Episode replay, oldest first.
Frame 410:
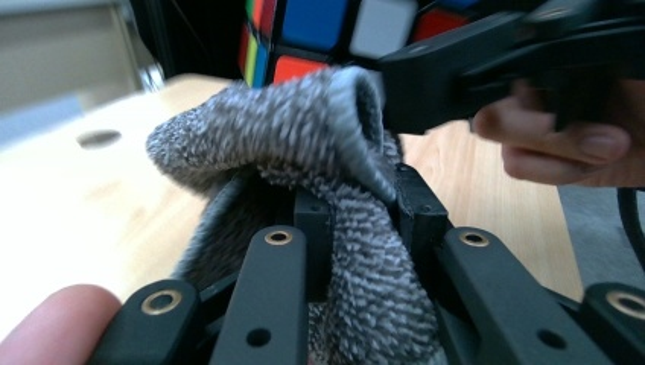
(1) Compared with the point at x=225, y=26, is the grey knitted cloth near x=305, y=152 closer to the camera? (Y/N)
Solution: Y
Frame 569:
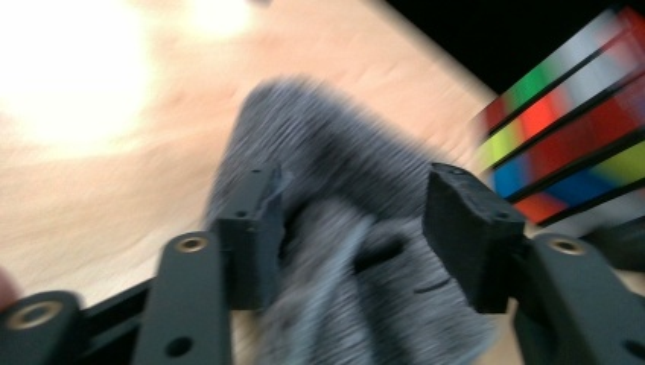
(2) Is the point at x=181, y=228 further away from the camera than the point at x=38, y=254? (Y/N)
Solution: Y
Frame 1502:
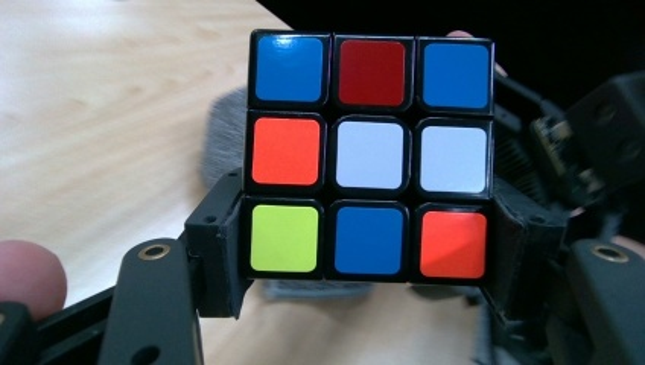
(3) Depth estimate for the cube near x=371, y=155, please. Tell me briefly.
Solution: 8.2 cm from the camera.
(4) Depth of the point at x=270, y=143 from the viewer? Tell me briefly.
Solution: 8.3 cm from the camera.
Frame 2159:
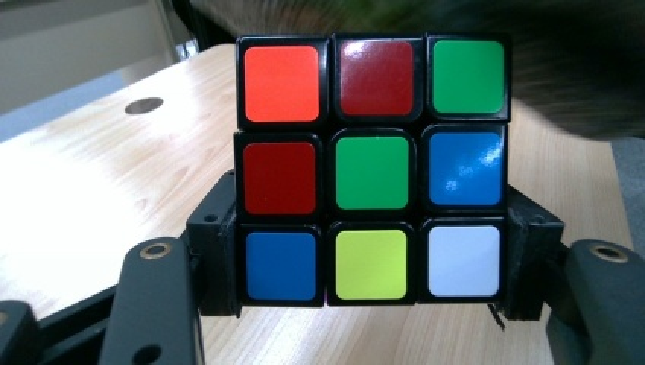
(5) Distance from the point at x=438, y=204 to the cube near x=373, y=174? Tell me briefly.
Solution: Just about 1.7 cm.
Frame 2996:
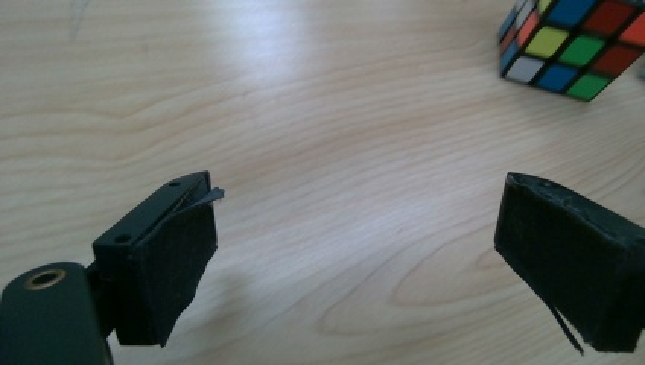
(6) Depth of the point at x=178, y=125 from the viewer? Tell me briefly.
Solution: Depth: 15.5 cm.
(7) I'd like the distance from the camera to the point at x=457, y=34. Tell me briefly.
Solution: 22.7 cm from the camera.
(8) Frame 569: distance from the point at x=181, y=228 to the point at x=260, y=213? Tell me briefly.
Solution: Best guess: 11.9 cm.
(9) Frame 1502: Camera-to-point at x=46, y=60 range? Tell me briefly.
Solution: I'd say 25.4 cm.
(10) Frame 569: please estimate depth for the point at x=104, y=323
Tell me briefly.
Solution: 6.2 cm.
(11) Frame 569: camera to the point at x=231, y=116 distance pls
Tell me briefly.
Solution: About 25.5 cm from the camera.
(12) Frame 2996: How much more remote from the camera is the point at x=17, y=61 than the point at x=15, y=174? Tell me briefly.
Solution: About 3.4 cm.
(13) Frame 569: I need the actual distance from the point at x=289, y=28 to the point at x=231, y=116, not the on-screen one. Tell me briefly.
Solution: About 20.8 cm.
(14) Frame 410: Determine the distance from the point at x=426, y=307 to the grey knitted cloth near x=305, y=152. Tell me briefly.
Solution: Estimated: 4.5 cm.
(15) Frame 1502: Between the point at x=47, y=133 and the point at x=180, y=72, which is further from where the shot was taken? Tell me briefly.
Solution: It would be the point at x=180, y=72.
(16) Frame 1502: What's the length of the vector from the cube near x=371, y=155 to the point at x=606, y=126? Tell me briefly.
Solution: Roughly 12.3 cm.
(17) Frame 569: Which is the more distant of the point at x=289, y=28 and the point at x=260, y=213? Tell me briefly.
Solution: The point at x=289, y=28.
